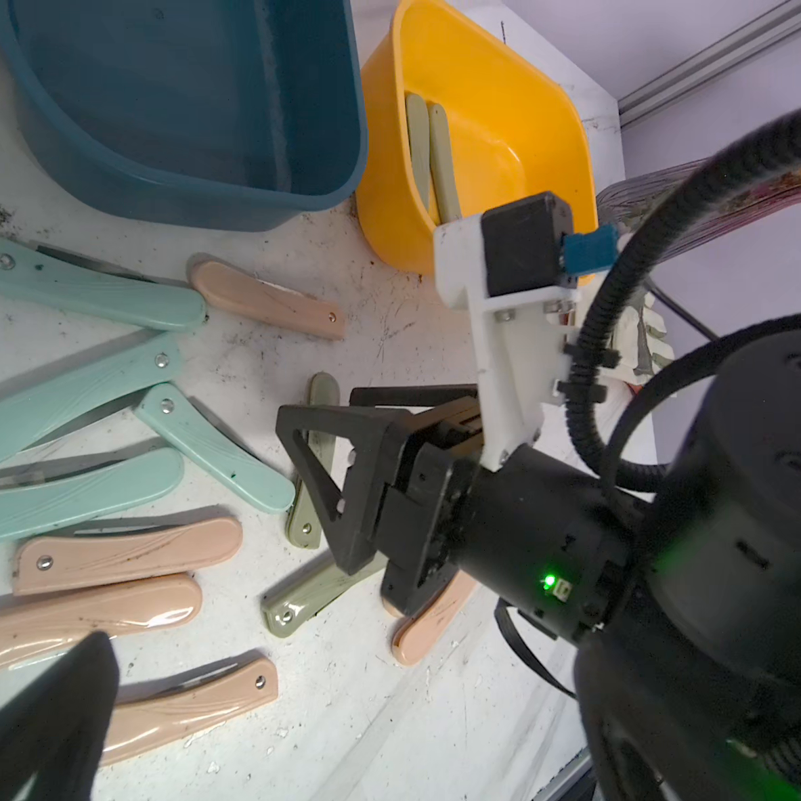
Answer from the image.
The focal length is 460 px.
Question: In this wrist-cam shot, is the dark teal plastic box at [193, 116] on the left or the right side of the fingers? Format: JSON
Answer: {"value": "left"}

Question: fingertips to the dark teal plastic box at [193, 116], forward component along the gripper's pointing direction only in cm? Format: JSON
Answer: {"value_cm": 23.2}

